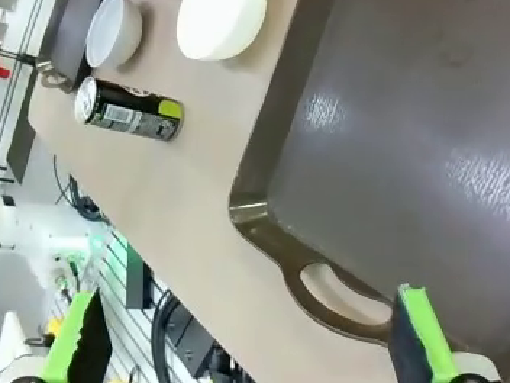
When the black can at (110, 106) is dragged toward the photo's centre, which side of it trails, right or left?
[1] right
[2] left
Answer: 2
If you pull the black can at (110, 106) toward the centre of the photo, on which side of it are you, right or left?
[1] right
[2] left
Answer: 1
